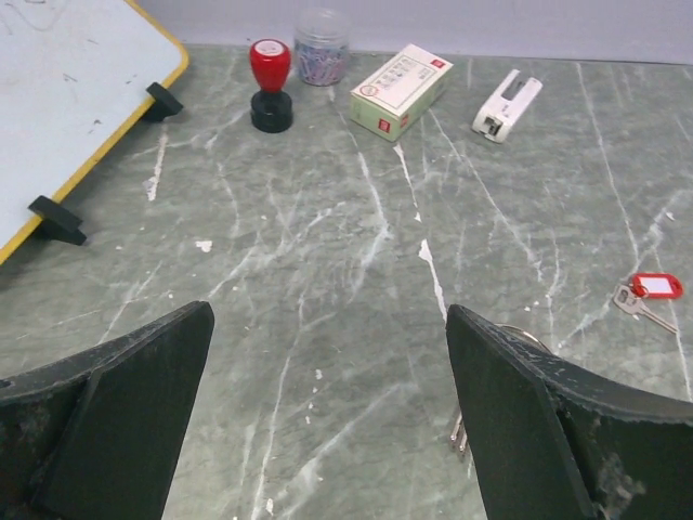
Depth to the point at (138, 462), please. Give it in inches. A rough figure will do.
4in or so.

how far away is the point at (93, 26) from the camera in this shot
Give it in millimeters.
362mm, roughly.

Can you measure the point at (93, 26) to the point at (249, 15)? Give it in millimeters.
About 179mm apart.

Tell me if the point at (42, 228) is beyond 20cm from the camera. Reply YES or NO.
YES.

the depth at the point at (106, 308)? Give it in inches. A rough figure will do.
Somewhere near 12in.

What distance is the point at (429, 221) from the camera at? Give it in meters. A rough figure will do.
Roughly 0.37m from the viewpoint.

